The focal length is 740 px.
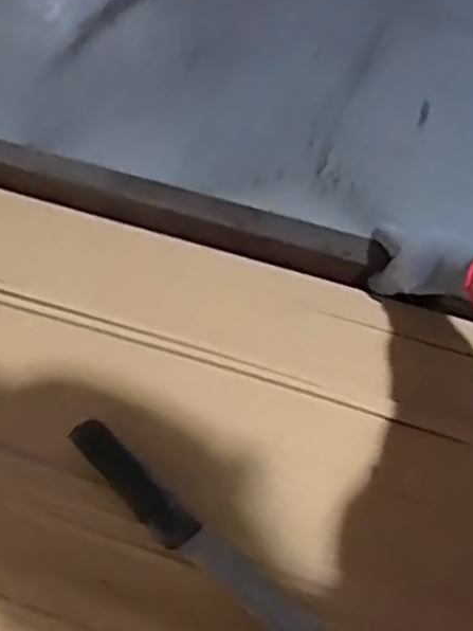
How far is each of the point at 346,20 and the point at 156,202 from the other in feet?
2.005

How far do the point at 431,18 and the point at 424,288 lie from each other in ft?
2.359

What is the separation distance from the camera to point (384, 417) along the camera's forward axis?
24.33 inches

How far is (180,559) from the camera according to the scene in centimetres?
51.9

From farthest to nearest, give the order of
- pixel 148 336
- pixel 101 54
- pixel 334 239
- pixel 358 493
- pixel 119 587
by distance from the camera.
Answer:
pixel 101 54, pixel 334 239, pixel 148 336, pixel 358 493, pixel 119 587

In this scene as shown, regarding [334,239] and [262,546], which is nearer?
[262,546]

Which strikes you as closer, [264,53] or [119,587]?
[119,587]

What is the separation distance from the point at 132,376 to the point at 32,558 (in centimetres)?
16.8

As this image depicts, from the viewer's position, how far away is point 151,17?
119.5cm

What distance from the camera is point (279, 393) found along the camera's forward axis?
0.631m

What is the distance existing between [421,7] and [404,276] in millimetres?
713

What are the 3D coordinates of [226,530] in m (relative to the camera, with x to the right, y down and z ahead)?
(-0.007, 0.155, 0.536)

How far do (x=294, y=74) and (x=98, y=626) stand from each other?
36.04 inches

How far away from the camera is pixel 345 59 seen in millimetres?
1159

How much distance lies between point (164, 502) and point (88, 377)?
0.445 feet

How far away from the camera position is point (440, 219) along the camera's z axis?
150.9 centimetres

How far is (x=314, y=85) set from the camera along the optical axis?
117.5cm

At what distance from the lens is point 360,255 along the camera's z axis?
72.6 cm

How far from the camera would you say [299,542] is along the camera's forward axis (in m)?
0.540

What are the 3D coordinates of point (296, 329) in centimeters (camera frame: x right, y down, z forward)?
(5.5, 1.3, 66.8)

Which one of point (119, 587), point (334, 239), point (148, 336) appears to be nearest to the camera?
point (119, 587)

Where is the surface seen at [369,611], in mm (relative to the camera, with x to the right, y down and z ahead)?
(90, 200, 502)
